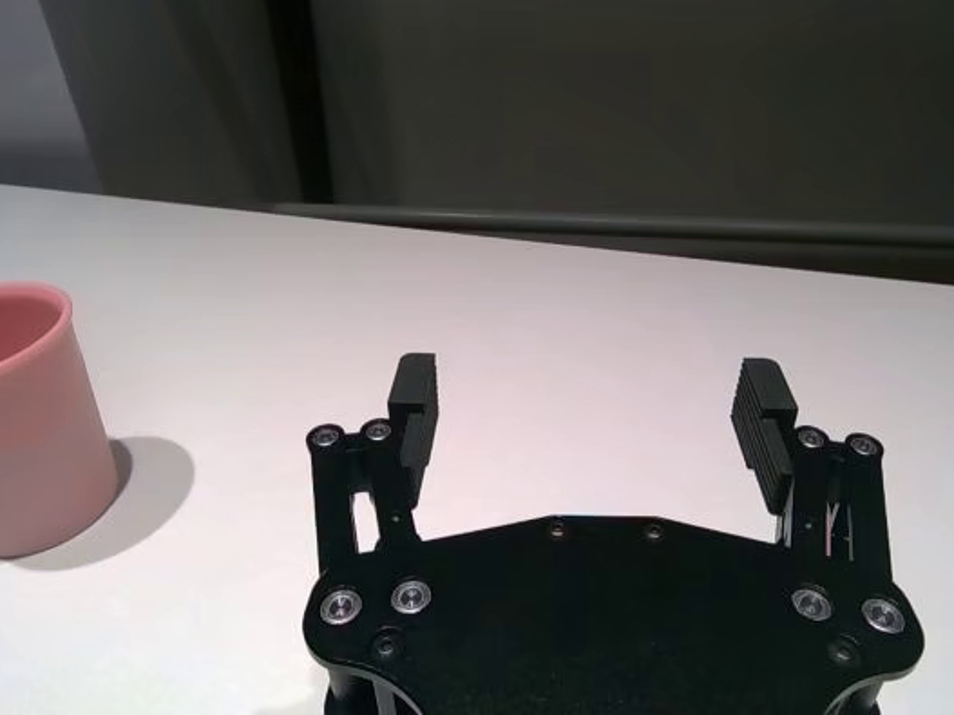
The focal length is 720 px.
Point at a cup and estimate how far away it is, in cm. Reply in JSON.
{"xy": [22, 444], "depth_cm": 23.7}
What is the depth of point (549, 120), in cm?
91.0
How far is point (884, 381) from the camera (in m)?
0.346
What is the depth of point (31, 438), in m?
0.239
